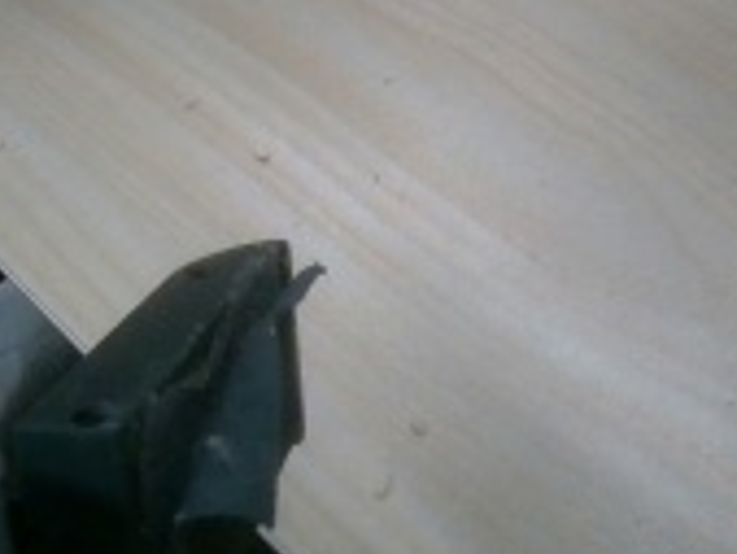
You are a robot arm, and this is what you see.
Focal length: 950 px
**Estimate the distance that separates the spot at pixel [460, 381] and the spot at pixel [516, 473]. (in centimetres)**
About 1.6 cm

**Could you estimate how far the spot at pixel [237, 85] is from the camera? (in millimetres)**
About 168 mm

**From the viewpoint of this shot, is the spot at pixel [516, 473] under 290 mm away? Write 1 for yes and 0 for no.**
1

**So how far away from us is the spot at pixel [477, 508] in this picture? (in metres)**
About 0.127 m

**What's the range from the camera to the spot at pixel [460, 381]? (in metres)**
About 0.135 m

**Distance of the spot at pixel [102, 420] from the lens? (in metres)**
About 0.066 m

